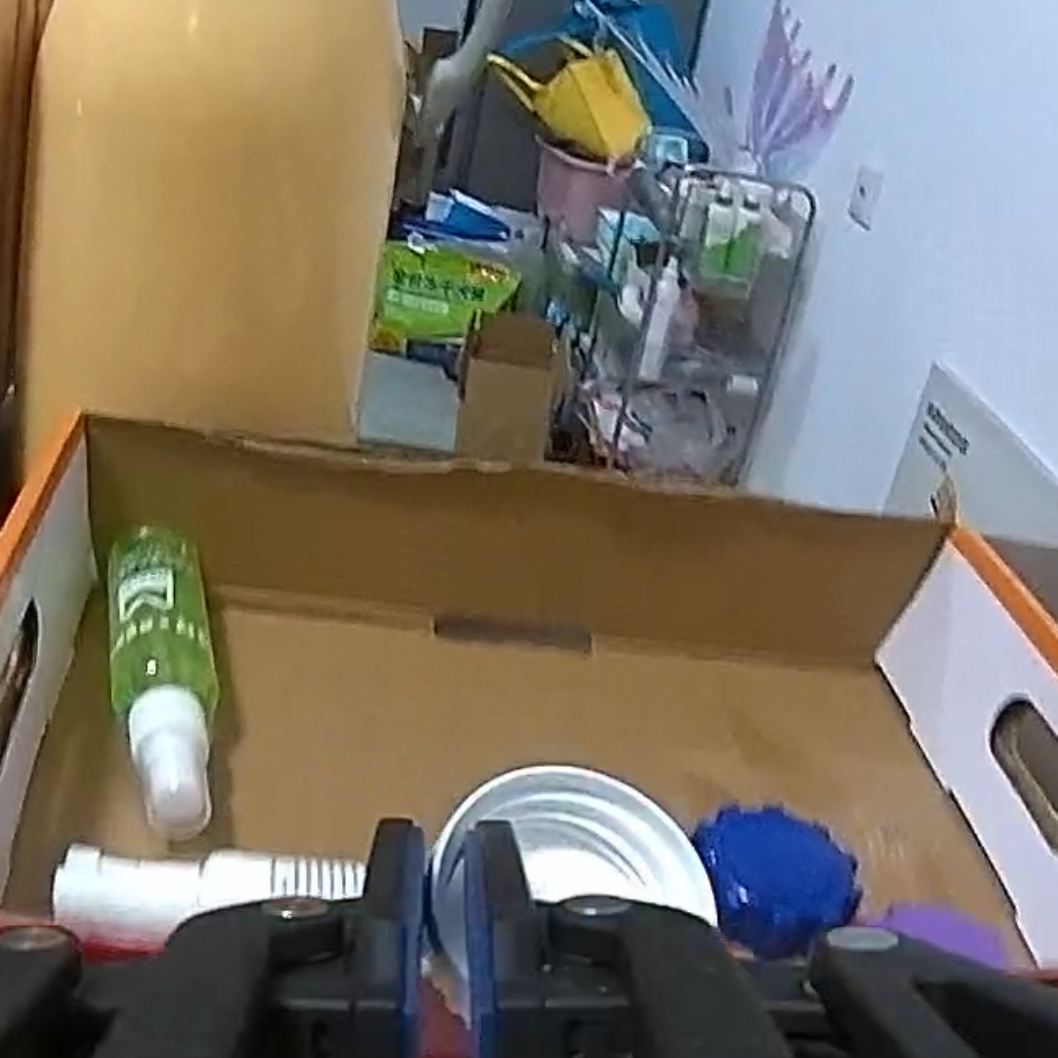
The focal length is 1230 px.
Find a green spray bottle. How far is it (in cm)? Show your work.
Location: (159, 652)
Edges: (110, 688), (219, 679)
Apparent size = √((219 − 110)² + (688 − 679)²) = 109 px
Real size ≈ 3.2 cm
Depth = focal length × real size / apparent size = 1230 × 3.2 / 109 = 36.1 cm
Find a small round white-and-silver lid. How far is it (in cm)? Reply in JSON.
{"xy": [562, 852], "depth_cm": 16.4}
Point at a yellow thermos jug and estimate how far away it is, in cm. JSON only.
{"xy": [221, 112], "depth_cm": 38.3}
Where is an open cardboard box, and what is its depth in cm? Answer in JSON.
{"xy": [616, 556], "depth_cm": 43.4}
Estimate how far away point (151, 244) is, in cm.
40.0
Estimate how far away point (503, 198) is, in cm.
295.9
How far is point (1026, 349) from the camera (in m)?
1.289
